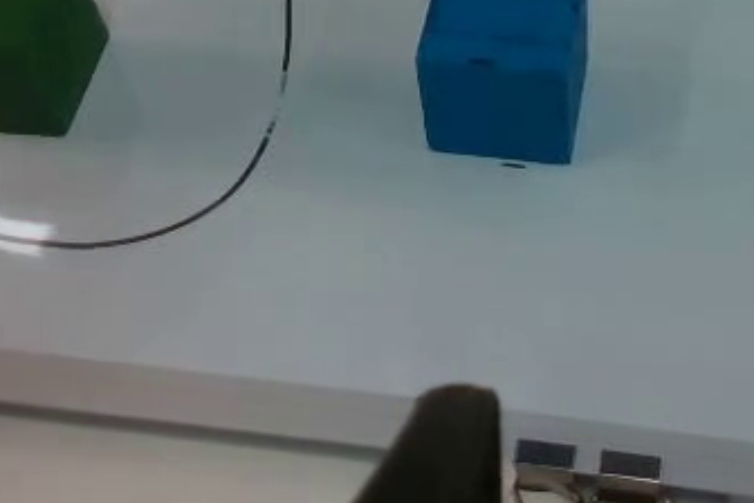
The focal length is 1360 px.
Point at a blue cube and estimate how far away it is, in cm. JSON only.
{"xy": [503, 34], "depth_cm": 43.6}
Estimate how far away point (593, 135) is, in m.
0.473
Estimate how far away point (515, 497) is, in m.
0.396
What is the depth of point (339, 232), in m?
0.451
